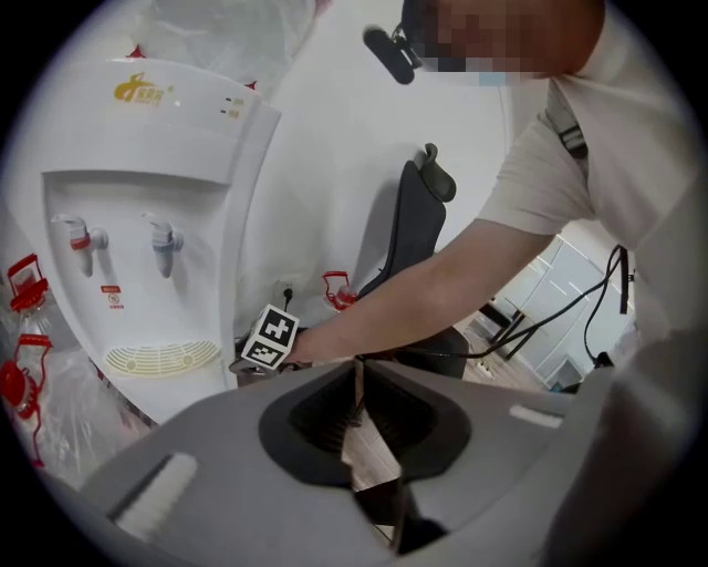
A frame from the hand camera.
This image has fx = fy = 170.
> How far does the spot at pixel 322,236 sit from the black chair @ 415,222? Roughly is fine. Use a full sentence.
The black chair @ 415,222 and the spot at pixel 322,236 are 38cm apart.
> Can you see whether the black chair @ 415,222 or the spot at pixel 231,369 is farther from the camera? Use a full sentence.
Comparing how far the black chair @ 415,222 and the spot at pixel 231,369 are from the camera, the farther is the black chair @ 415,222.
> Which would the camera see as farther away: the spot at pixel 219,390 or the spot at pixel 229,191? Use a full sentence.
Looking at the spot at pixel 219,390 and the spot at pixel 229,191, the one further back is the spot at pixel 219,390.
